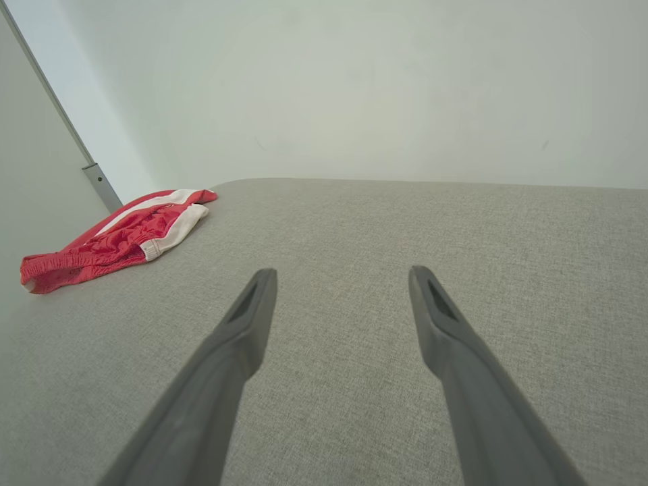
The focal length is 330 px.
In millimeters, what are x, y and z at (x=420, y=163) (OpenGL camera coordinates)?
(174, 144, -587)

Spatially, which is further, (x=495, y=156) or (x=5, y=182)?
(x=5, y=182)

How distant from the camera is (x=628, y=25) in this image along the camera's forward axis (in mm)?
355

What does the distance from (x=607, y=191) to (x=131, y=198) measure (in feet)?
4.135

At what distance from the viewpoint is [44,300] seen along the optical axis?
41.7cm

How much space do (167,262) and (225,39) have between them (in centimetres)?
53.8

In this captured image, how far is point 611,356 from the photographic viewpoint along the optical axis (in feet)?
0.506

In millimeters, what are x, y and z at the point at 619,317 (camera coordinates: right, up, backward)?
(173, -43, -170)

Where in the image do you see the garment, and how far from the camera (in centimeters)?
[119,239], 44.9 centimeters

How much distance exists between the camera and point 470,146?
52.4 cm

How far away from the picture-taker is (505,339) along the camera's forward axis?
18.2 centimetres

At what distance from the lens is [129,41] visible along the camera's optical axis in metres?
0.871

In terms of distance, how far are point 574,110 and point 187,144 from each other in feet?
2.906

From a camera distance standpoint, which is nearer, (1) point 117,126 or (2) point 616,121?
(2) point 616,121

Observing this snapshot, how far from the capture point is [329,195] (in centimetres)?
44.4

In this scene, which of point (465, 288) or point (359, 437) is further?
point (465, 288)

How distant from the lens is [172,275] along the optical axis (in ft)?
1.175

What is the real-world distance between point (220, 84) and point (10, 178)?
62.4 centimetres
